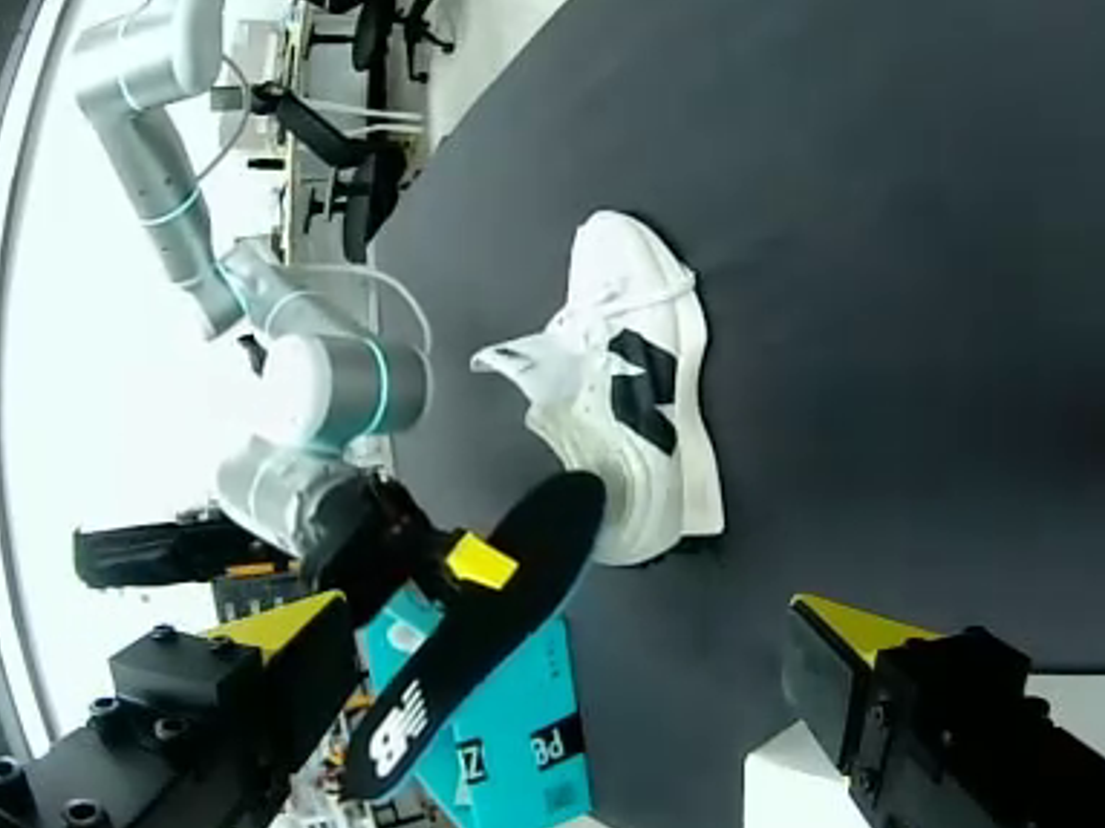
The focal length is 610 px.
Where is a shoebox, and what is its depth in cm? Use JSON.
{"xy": [509, 771], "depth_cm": 58.8}
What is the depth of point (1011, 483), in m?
0.272
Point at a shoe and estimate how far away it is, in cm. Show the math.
Pixel: (613, 367)
Endpoints: (568, 297), (719, 533)
Size in pixels = √((719 - 568)² + (533 - 297)²) = 280 px
Actual size ≈ 22.3 cm
Distance from the camera = focal length · actual size / size in pixels = 610 · 22.3 / 280 = 48.6 cm
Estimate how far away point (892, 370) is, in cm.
33.9
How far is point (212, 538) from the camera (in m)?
2.233
